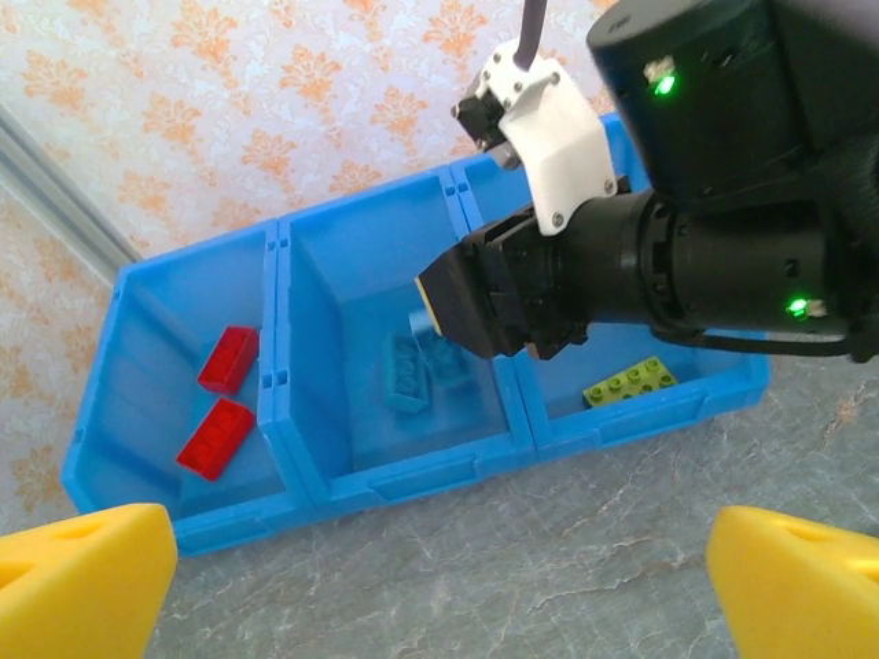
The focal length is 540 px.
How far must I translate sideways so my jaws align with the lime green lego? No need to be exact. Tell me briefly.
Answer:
Roughly 6 inches to the right for the lime green lego.
